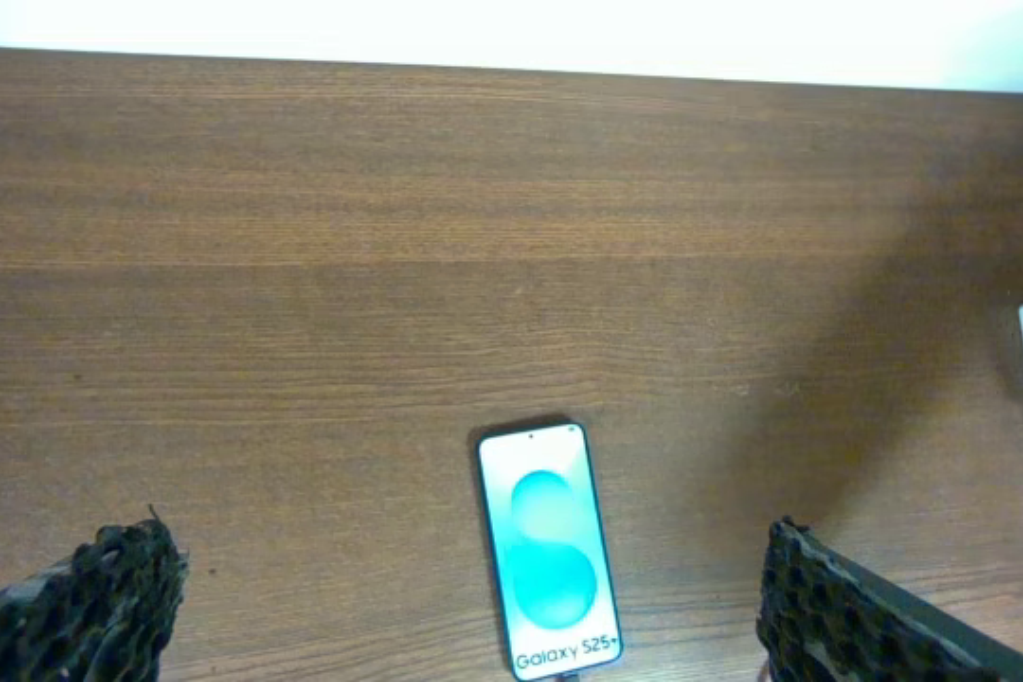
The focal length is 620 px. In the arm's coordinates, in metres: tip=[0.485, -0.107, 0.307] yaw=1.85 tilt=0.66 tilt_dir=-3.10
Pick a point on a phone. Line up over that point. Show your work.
Phone: pixel (538, 482)
Where the gripper would land: (390, 481)
Error right in the image ≈ 0.097 m
Error up in the image ≈ 0.000 m
Image right, in the arm's axes = (cos(yaw), sin(yaw)) = (cos(1.85), sin(1.85)) = (-0.276, 0.961)
Image up, in the arm's axes = (-sin(yaw), cos(yaw)) = (-0.961, -0.276)
Move = error right * image right + error up * image up = 0.097 * (-0.276, 0.961) + 0.000 * (-0.961, -0.276) = (-0.027, 0.093) m
Target = tip + move = (0.485, -0.107) + (-0.027, 0.093) = (0.458, -0.014) m
Distance to move = sqrt((-0.027)^2 + 0.093^2) = 0.097 m
Already lined up (within 0.02 m)? 0.097 >= 0.02, so no
